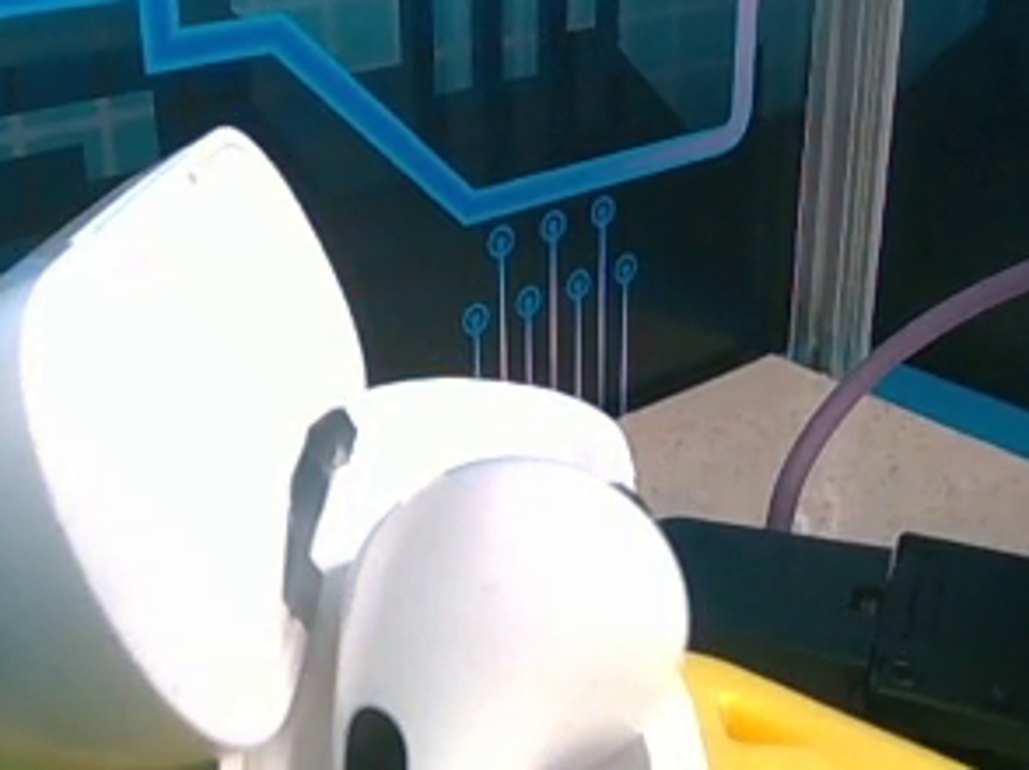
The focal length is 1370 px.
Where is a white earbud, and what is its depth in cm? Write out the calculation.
Position in the image: (516, 621)
Opposite edges: (337, 646), (678, 674)
Apparent size = √((678 − 337)² + (674 − 646)²) = 342 px
Actual size ≈ 1.5 cm
Distance = focal length × actual size / apparent size = 1370 × 1.5 / 342 = 6.0 cm
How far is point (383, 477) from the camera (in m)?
0.087
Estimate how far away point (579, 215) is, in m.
0.747
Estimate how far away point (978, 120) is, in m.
0.787
